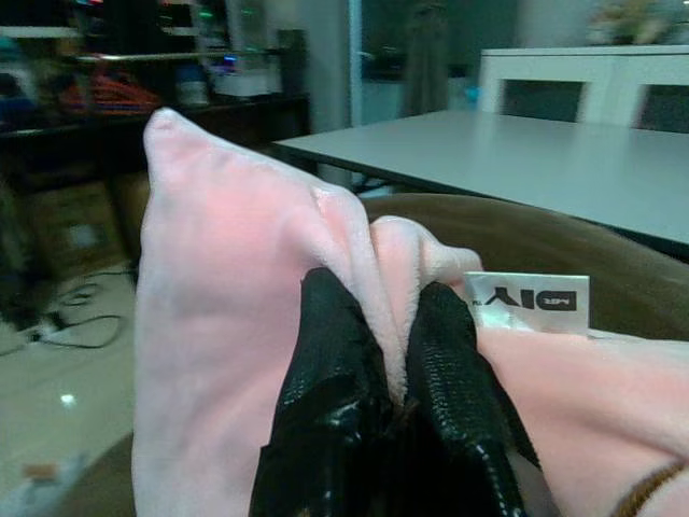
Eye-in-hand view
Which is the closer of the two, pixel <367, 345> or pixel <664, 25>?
That's pixel <367, 345>.
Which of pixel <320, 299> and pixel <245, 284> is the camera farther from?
Pixel <245, 284> is more distant.
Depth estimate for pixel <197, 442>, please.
It's roughly 12.4 cm from the lens.
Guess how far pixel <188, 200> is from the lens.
Close to 14.0 cm.
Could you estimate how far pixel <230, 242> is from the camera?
12.2 cm.
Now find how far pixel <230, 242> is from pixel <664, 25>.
Somewhere around 143.9 cm.
